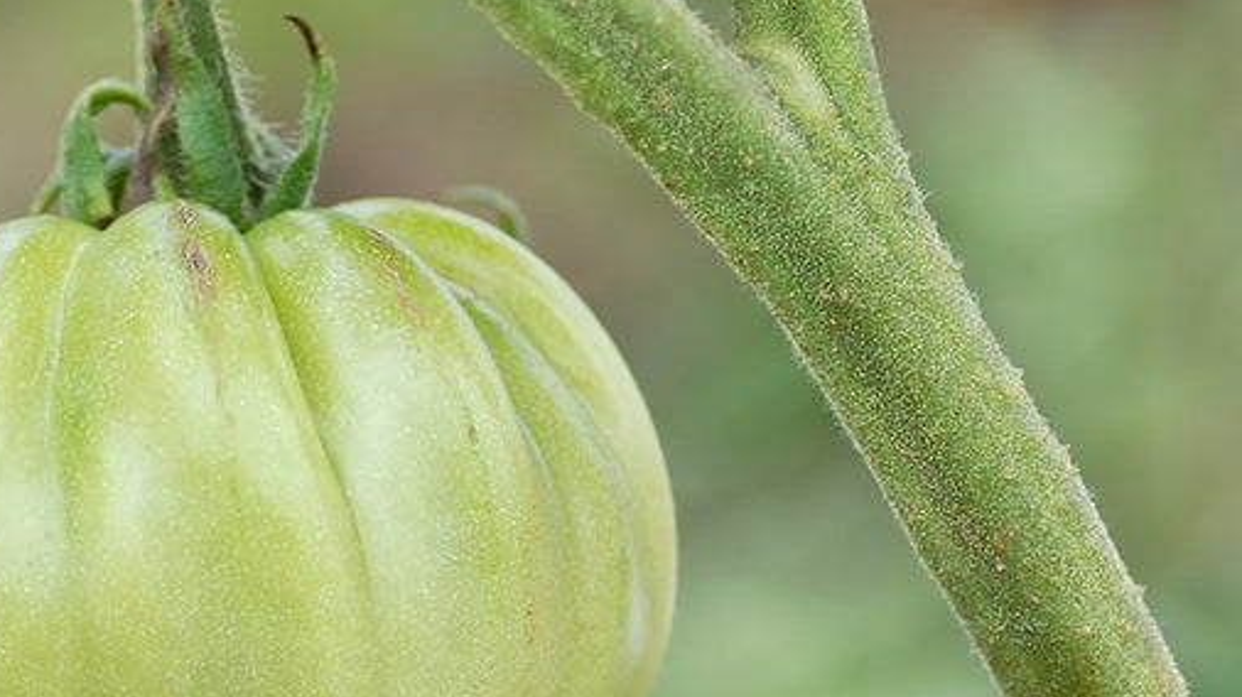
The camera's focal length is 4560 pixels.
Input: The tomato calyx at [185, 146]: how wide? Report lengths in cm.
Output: approx. 2.5 cm
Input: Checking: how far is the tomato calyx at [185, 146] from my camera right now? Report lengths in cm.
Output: approx. 42.1 cm
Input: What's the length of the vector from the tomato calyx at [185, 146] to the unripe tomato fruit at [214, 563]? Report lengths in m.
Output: approx. 0.051 m
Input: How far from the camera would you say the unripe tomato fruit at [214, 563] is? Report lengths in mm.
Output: approx. 391 mm
